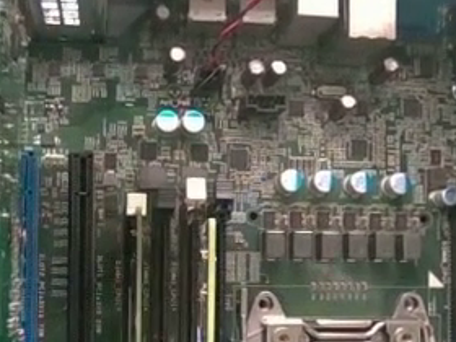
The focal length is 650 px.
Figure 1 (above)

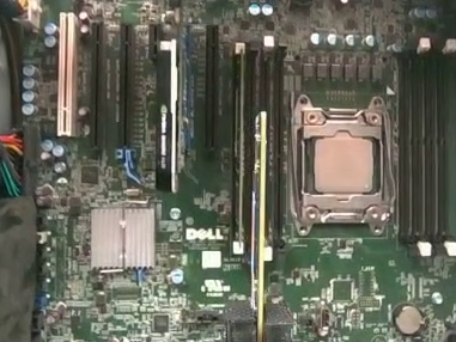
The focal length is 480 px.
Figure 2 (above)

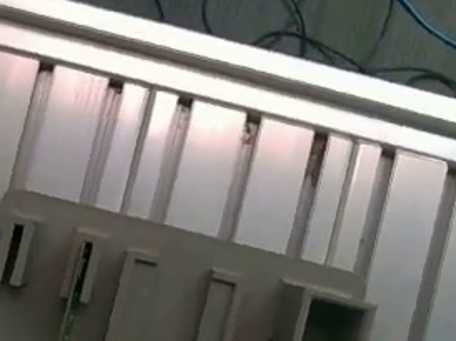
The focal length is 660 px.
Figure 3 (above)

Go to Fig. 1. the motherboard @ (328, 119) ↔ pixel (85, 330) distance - 12.0 centimeters
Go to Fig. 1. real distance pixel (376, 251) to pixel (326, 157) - 4.0 centimeters
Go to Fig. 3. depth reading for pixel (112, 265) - 34.7 centimeters
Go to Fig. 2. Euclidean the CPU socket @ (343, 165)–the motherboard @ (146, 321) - 18.1 centimeters
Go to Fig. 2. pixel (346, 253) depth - 35.5 centimeters
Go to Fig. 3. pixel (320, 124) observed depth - 38.8 centimeters
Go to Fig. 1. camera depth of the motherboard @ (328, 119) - 25.4 centimeters
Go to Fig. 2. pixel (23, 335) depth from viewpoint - 30.3 centimeters
